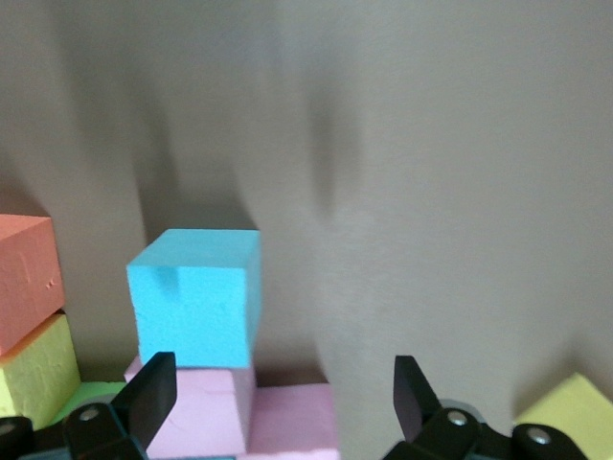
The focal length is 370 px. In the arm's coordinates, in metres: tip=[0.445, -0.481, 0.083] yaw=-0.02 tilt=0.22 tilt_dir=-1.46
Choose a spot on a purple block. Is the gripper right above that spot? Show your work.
Purple block: pixel (292, 419)
Where the gripper would land: (290, 284)
Gap right in the picture ≈ 0.000 m
Gap up in the picture ≈ -0.081 m
Picture right, in the arm's axes = (cos(yaw), sin(yaw)) = (cos(-0.02), sin(-0.02)) = (1.000, -0.020)
Picture up, in the arm's axes = (-sin(yaw), cos(yaw)) = (0.020, 1.000)
Move = gap right × picture right + gap up × picture up = 0.000 × (1.000, -0.020) + (-0.081) × (0.020, 1.000) = (-0.002, -0.081) m
Target = tip + move = (0.445, -0.481) + (-0.002, -0.081) = (0.443, -0.562) m
Distance to move = √((-0.002)² + (-0.081)²) = 0.081 m
Lined up (within 0.02 m)? 0.081 ≥ 0.02, so no
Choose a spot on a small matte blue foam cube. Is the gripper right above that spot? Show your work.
Small matte blue foam cube: pixel (194, 283)
Where the gripper would land: (290, 284)
Gap right in the picture ≈ -0.046 m
Gap up in the picture ≈ 0.031 m
Picture right, in the arm's axes = (cos(yaw), sin(yaw)) = (cos(-0.02), sin(-0.02)) = (1.000, -0.020)
Picture up, in the arm's axes = (-sin(yaw), cos(yaw)) = (0.020, 1.000)
Move = gap right × picture right + gap up × picture up = -0.046 × (1.000, -0.020) + 0.031 × (0.020, 1.000) = (-0.045, 0.032) m
Target = tip + move = (0.445, -0.481) + (-0.045, 0.032) = (0.400, -0.449) m
Distance to move = √((-0.045)² + 0.032²) = 0.055 m
Lined up (within 0.02 m)? 0.055 ≥ 0.02, so no
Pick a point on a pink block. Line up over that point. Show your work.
Pink block: pixel (31, 278)
Where the gripper would land: (290, 284)
Gap right in the picture ≈ -0.152 m
Gap up in the picture ≈ 0.020 m
Picture right, in the arm's axes = (cos(yaw), sin(yaw)) = (cos(-0.02), sin(-0.02)) = (1.000, -0.020)
Picture up, in the arm's axes = (-sin(yaw), cos(yaw)) = (0.020, 1.000)
Move = gap right × picture right + gap up × picture up = -0.152 × (1.000, -0.020) + 0.020 × (0.020, 1.000) = (-0.152, 0.023) m
Target = tip + move = (0.445, -0.481) + (-0.152, 0.023) = (0.293, -0.458) m
Distance to move = √((-0.152)² + 0.023²) = 0.154 m
Lined up before the move (within 0.02 m)? 0.154 ≥ 0.02, so no
